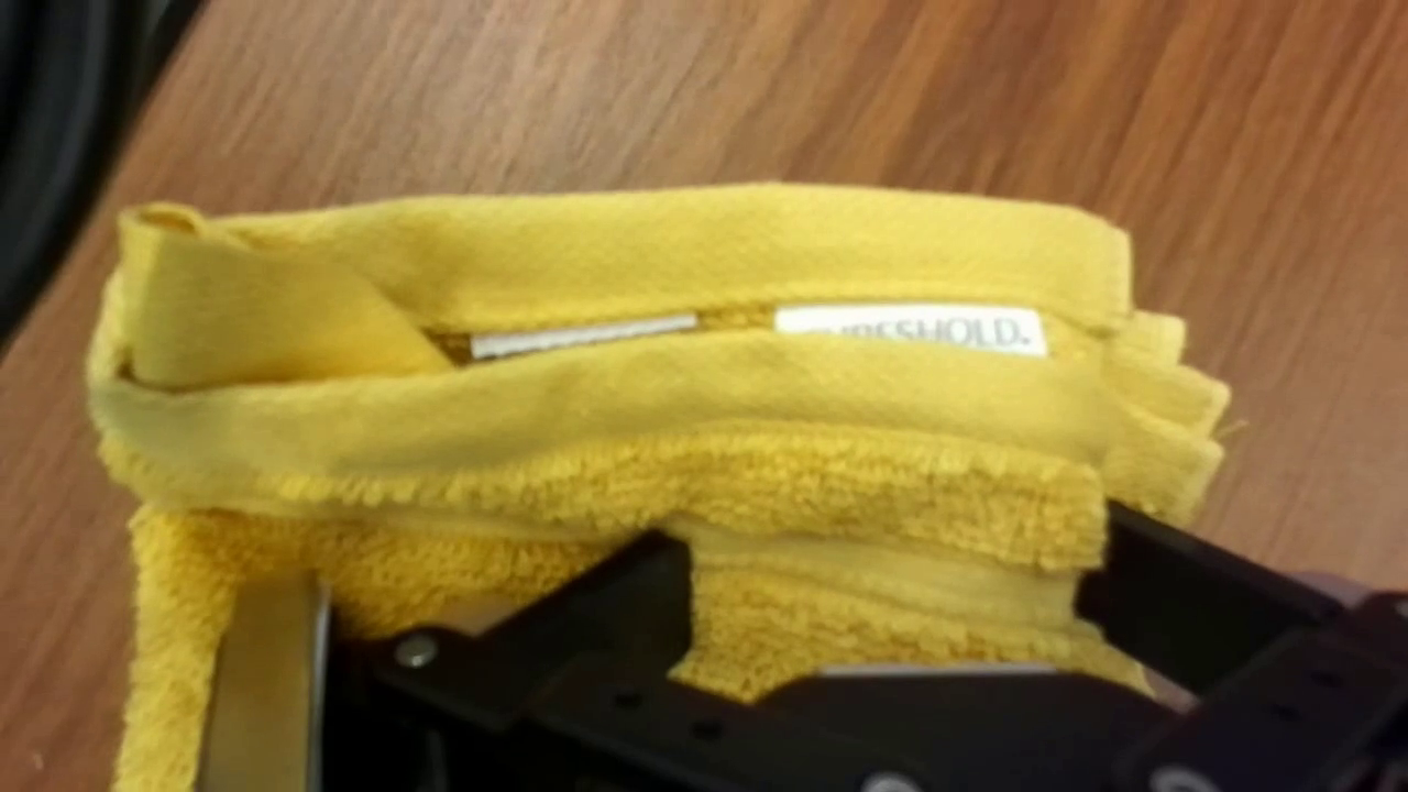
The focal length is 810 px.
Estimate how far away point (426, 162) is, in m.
0.141
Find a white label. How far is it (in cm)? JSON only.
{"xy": [994, 328], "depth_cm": 12.6}
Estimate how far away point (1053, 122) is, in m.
0.152
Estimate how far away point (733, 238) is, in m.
0.122
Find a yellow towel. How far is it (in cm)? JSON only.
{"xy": [882, 476], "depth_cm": 12.1}
